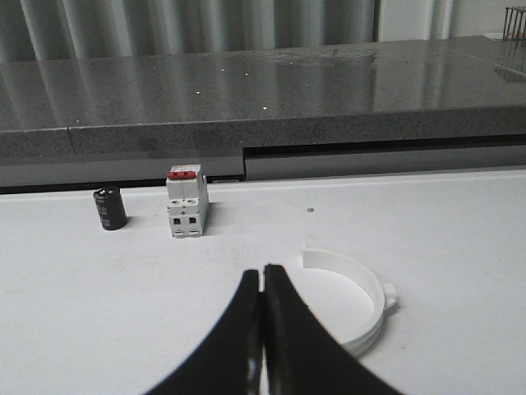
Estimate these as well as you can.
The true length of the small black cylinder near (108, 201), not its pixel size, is 5.3 cm.
